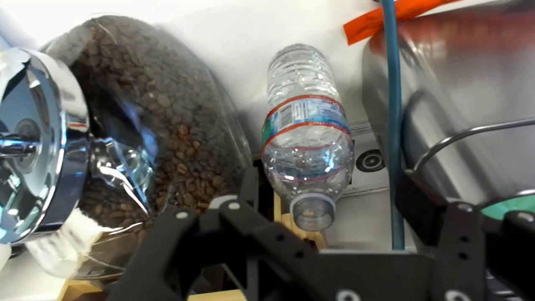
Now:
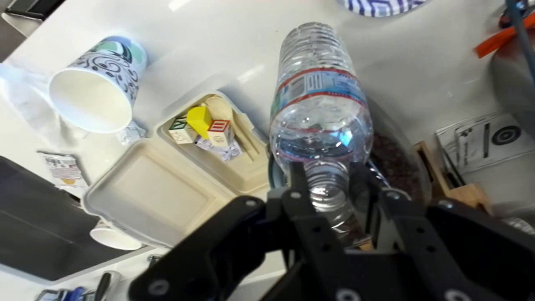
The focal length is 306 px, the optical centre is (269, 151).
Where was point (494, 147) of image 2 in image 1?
[358, 173]
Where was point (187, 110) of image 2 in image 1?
out of view
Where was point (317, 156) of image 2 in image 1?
moved
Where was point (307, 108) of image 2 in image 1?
moved
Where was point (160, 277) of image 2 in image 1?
on the gripper
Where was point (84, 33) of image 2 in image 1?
out of view
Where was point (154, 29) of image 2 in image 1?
out of view
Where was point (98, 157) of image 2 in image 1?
out of view
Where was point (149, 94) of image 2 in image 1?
out of view
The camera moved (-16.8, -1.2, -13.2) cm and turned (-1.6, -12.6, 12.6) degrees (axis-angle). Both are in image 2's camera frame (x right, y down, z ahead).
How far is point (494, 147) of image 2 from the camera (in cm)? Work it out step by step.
Match in image 1: (358, 173)
Lens distortion: small
Without the rotation = (358, 173) rotated by (1.6, 12.6, -12.6) degrees = (439, 136)
Disparity in x = 439 − 494 = -55 px
Pixels from centre = 439 − 269 = 170 px
Depth = (focal length × move right − pixels from centre × move ahead) ÷ disparity = (306 × (-16.8) − 170 × (-13.2)) ÷ (-55) = (-5140.8 − (-2244)) ÷ (-55) = -2896.8 ÷ (-55) = 52.7 cm
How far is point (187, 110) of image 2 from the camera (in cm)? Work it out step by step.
Match in image 1: out of view, so can't triangulate
Estimated depth ≈ 47.2 cm
